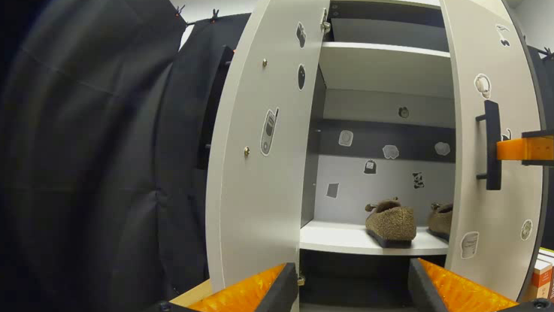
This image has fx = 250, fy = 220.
Report the depth value at pixel column 284, row 213. Use centimetres.
36.7
Tell me how far into the scene the grey shoe cabinet at column 392, row 68 sits, measured from the camera. Use centimetres.
53.8
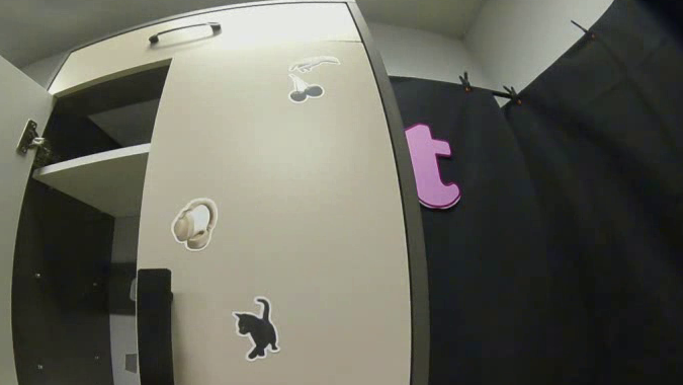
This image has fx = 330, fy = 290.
Report the depth value at the shoe cabinet at column 231, row 40. Use centimetres.
39.5
Tell me how far into the scene the dark handle at column 155, row 343 sits, measured from the camera. Use centimetres.
19.8
